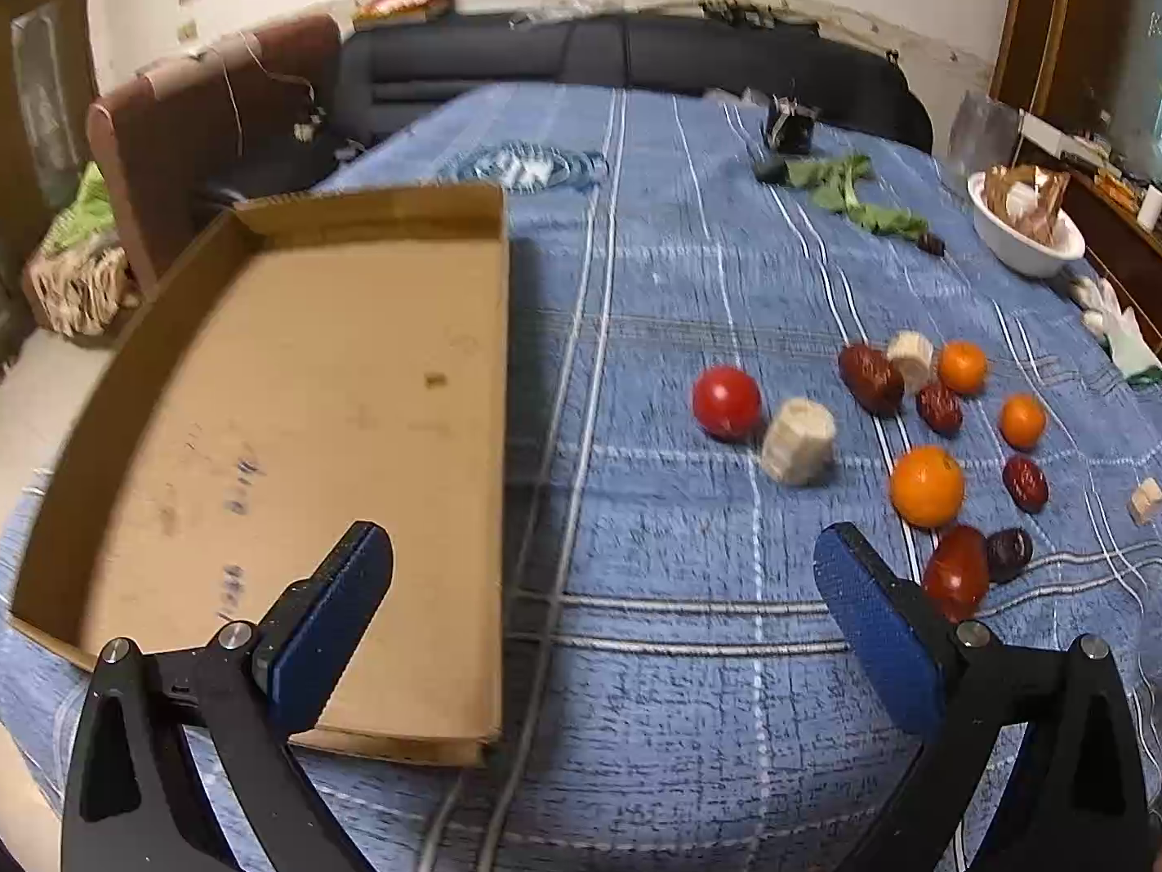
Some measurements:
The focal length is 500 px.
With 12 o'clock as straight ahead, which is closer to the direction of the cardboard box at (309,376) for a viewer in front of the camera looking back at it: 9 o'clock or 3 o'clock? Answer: 3 o'clock.
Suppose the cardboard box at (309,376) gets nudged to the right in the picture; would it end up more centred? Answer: Yes.
